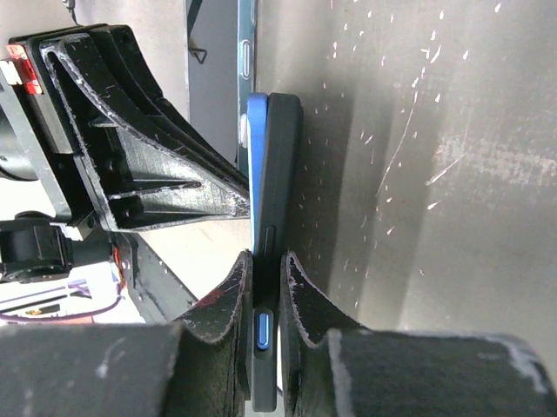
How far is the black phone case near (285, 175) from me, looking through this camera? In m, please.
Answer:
The black phone case near (285, 175) sits 0.125 m from the camera.
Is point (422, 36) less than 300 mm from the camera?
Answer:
yes
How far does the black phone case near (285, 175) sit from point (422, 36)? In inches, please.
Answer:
The estimated distance from the black phone case near (285, 175) to point (422, 36) is 2.8 in.
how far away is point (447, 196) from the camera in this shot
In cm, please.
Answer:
From where the picture was taken, point (447, 196) is about 12.6 cm away.
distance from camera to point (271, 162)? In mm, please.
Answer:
From where the picture was taken, point (271, 162) is about 123 mm away.
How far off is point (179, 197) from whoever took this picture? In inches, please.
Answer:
The distance from the camera to point (179, 197) is 7.5 in.
